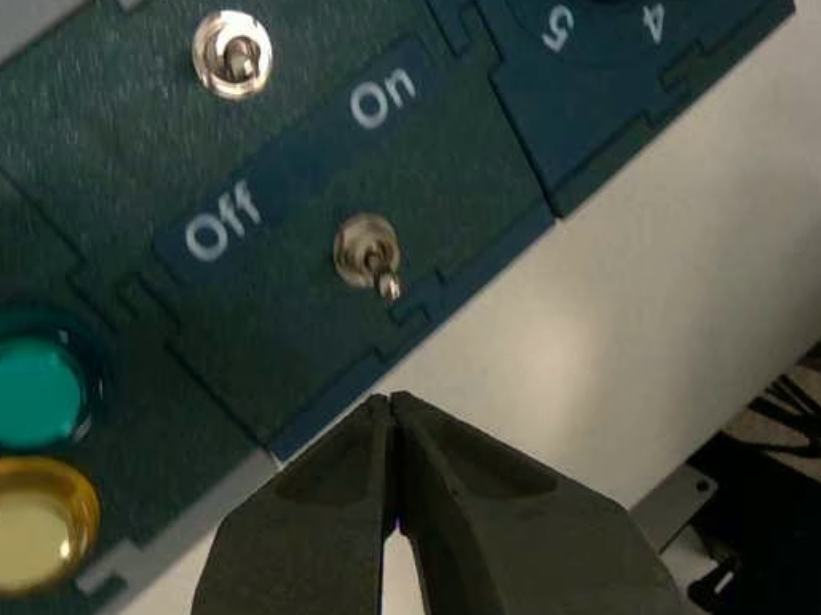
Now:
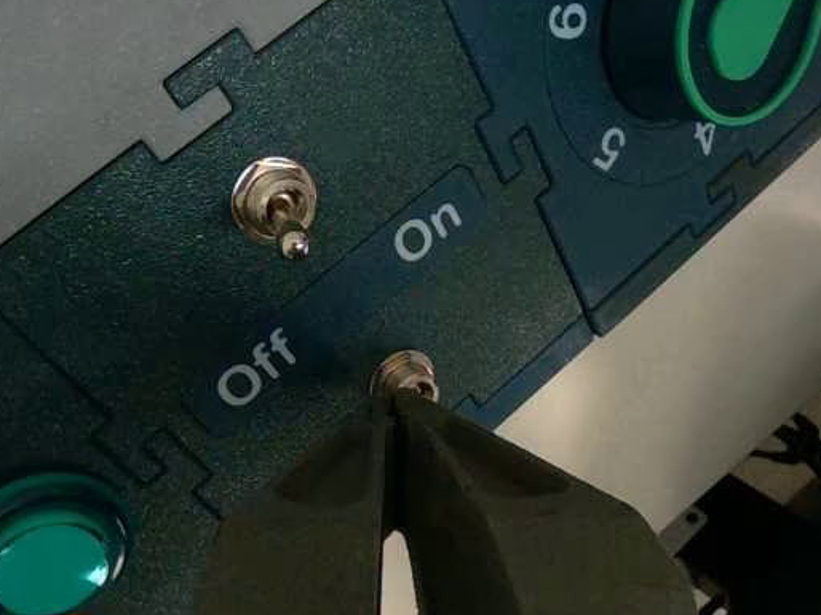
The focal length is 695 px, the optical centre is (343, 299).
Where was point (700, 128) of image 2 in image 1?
[648, 13]
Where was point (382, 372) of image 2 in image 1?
[344, 235]
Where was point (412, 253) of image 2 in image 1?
[369, 119]
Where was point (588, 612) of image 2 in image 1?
on the gripper
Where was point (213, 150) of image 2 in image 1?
[174, 4]
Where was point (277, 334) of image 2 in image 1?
[241, 188]
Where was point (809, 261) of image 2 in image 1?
[795, 204]
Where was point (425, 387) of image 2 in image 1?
[385, 247]
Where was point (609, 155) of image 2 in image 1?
[558, 34]
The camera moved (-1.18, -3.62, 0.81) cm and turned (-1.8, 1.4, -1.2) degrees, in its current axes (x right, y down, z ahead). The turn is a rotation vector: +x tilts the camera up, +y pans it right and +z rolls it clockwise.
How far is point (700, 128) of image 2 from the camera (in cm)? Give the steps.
In image 1: (648, 13)
Lens distortion: small
Without the rotation = (648, 13) rotated by (1.8, -1.4, 1.2) degrees = (638, -3)
Parallax in y = -3 − 128 = -131 px
Pixels from centre = -3 − 299 = -302 px
Depth = (focal length × move down − pixels from centre × move ahead) ÷ parallax = (695 × (-3.62) − (-302) × 0.81) ÷ (-131) = (-2515.9 − (-244.62)) ÷ (-131) = -2271.28 ÷ (-131) = 17.3 cm
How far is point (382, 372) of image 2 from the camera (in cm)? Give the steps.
In image 1: (344, 235)
Lens distortion: small
Without the rotation = (344, 235) rotated by (1.8, -1.4, 1.2) degrees = (329, 213)
Parallax in y = 213 − 372 = -159 px
Pixels from centre = 213 − 299 = -86 px
Depth = (focal length × move down − pixels from centre × move ahead) ÷ parallax = (695 × (-3.62) − (-86) × 0.81) ÷ (-159) = (-2515.9 − (-69.66)) ÷ (-159) = -2446.24 ÷ (-159) = 15.4 cm
